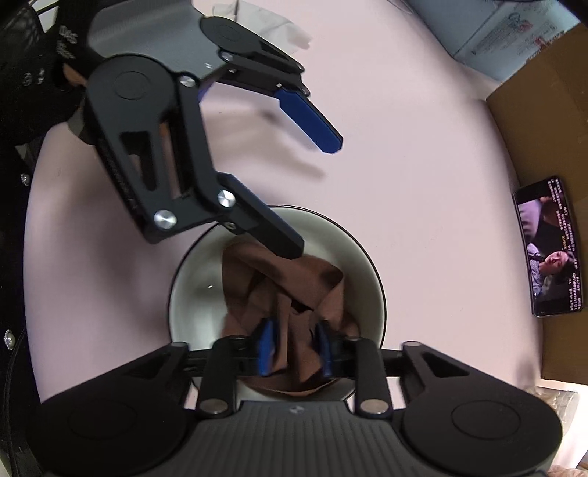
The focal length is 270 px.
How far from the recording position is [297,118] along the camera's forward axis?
16.8 cm

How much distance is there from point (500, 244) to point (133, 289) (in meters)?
0.350

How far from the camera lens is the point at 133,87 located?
0.078 m

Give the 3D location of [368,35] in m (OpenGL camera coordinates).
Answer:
(0.093, 0.284, -0.252)

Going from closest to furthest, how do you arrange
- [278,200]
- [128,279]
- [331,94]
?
[128,279] → [278,200] → [331,94]

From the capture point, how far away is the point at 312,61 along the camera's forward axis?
0.224m

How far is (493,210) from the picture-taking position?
0.818 feet

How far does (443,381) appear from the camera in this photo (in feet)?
0.202

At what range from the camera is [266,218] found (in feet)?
0.383

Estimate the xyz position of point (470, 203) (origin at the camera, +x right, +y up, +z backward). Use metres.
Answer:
(0.182, 0.059, -0.241)

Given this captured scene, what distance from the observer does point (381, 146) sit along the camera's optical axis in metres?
0.225

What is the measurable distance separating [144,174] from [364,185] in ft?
0.563

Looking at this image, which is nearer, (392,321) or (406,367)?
(406,367)

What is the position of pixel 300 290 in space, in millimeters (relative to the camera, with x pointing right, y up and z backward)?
(3, -17, -150)

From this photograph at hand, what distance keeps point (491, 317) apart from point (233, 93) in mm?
329

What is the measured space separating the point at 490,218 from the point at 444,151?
0.090 meters

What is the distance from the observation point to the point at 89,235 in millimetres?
159

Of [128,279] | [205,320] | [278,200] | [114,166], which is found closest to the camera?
[114,166]

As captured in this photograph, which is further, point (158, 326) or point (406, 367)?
point (158, 326)

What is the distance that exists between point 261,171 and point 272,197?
0.022 metres

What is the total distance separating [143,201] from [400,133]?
239 millimetres

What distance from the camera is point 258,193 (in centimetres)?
19.3

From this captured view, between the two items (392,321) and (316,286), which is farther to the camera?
(392,321)
